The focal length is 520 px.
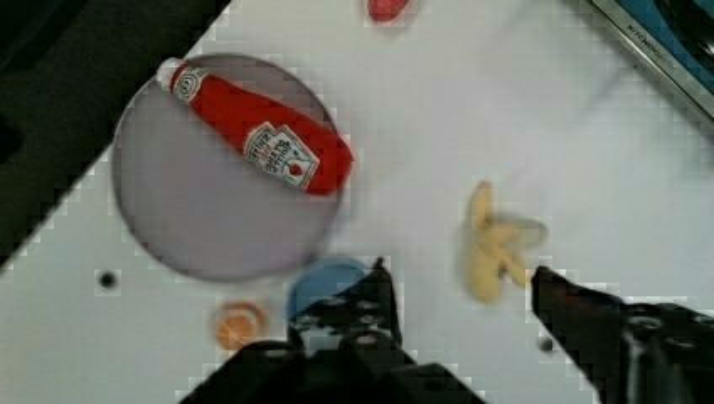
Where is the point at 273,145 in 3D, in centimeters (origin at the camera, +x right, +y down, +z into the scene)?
(-9.2, -5.3, 52.1)

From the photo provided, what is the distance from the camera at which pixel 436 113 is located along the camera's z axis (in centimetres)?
58.8

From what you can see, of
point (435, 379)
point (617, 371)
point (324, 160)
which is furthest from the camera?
point (324, 160)

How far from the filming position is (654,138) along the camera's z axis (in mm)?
594

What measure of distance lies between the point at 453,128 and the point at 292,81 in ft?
0.62

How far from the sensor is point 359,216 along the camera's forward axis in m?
0.58

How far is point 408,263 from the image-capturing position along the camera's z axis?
1.918 ft

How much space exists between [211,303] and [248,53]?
28.2 cm

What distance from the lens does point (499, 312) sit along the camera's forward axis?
58.6cm

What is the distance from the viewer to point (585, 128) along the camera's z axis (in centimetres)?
59.1

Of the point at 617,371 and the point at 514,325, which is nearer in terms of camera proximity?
the point at 617,371

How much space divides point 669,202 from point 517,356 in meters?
0.25

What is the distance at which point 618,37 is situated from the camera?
589 mm

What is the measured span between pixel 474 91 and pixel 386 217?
0.17 meters

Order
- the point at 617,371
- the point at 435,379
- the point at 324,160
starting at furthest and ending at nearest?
the point at 324,160 → the point at 617,371 → the point at 435,379

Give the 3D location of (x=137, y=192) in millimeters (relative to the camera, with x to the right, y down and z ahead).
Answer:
(-249, -6, 567)

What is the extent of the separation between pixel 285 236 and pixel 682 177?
0.46 m

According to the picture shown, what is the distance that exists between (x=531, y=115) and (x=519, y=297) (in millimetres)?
206

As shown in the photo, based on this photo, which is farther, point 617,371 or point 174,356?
point 174,356

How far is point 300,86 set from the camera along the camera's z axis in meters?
0.58

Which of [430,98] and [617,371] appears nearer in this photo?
[617,371]

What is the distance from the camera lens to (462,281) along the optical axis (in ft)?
1.92

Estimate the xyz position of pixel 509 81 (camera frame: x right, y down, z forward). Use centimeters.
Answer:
(16.3, -13.2, 59.0)
